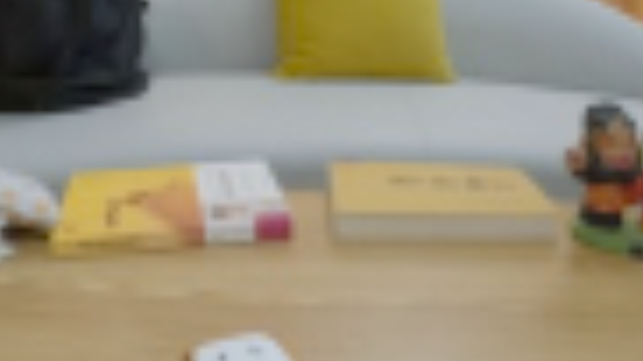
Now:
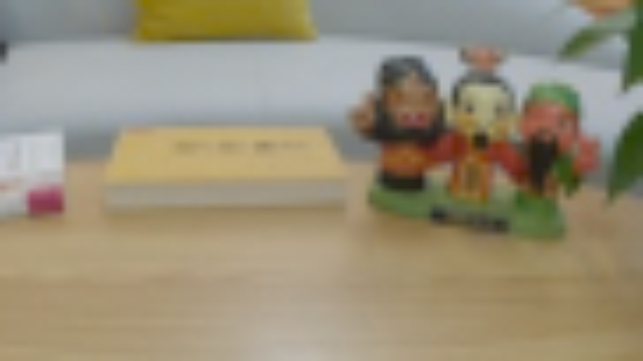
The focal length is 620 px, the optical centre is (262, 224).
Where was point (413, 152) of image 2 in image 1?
[615, 191]
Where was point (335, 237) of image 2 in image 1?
[551, 269]
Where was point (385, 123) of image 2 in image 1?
[595, 165]
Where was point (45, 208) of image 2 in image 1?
[273, 235]
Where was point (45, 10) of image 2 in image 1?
[185, 42]
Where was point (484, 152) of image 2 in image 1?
out of view
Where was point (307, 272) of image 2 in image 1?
[543, 301]
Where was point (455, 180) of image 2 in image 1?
out of view
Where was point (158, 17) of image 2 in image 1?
[302, 54]
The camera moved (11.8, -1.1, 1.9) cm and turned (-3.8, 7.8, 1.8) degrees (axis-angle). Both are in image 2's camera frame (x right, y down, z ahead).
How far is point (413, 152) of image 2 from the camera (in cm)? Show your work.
Same point in image 1: (615, 191)
Lens distortion: too large to triangulate
Depth ~ 50.0 cm
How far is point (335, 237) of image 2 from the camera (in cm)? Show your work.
Same point in image 1: (551, 269)
Lens distortion: too large to triangulate
Depth ~ 47.5 cm
